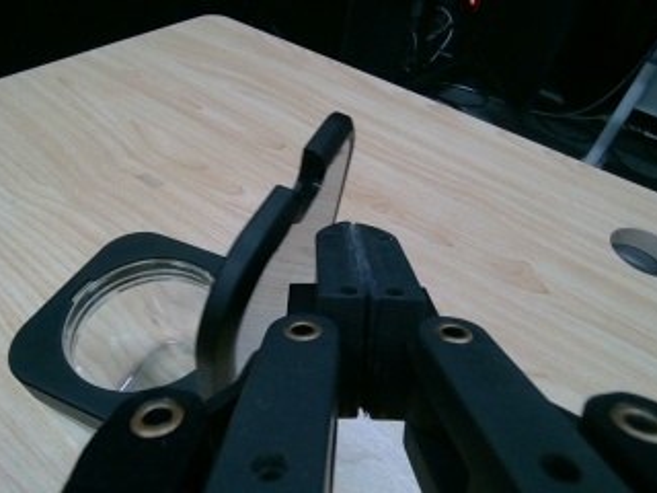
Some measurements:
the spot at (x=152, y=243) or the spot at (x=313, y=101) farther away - the spot at (x=313, y=101)
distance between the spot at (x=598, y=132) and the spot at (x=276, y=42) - 64.0 inches
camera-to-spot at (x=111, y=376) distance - 8.9 inches
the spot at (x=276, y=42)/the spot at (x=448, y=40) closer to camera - the spot at (x=276, y=42)
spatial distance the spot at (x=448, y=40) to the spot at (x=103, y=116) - 64.4 inches
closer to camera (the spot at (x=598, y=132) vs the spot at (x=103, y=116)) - the spot at (x=103, y=116)
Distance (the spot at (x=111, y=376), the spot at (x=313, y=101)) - 12.3 inches
